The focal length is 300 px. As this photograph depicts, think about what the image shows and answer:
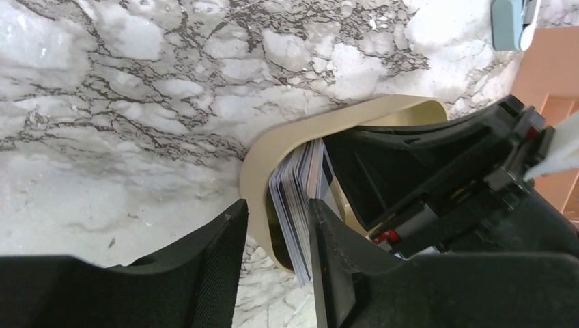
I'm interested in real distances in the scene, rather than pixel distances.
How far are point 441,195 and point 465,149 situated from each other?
0.088 feet

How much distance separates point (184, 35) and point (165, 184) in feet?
0.289

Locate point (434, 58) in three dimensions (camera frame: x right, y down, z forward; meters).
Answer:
(0.141, -0.108, 0.290)

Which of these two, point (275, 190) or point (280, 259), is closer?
point (275, 190)

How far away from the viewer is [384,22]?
0.240m

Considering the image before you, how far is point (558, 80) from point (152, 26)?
1.498ft

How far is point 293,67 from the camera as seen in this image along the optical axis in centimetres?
20.7

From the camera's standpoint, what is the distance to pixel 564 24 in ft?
1.421

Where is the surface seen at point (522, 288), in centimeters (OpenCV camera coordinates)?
(2.5, 1.3, 3.2)

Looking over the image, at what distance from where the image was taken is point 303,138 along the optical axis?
6.92 inches

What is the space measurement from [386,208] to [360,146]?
4.2 cm

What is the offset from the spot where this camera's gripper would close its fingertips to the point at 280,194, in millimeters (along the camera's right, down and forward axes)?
(0, -3, 24)

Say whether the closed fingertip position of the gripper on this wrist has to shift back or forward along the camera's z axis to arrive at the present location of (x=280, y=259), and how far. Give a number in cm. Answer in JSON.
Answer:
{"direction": "forward", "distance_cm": 4.2}

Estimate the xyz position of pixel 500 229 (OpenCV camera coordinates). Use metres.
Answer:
(0.099, 0.030, 0.140)

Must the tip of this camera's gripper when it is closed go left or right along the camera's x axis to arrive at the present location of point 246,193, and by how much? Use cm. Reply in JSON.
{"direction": "left", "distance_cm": 2.2}

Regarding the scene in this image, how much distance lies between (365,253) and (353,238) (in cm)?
1.4

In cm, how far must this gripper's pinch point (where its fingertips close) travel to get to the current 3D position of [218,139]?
7.0

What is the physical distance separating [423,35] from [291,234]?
0.223 meters

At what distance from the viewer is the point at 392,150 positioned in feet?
0.567

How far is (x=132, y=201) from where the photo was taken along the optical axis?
6.85 inches

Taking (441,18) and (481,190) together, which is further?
(441,18)

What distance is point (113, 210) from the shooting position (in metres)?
0.170

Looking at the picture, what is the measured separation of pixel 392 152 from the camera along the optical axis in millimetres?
173

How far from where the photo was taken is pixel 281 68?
202 mm

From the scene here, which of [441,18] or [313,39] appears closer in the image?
[313,39]

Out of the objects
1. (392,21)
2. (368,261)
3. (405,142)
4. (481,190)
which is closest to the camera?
(368,261)

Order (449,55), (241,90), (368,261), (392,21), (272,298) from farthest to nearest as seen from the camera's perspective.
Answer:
(449,55)
(272,298)
(392,21)
(241,90)
(368,261)
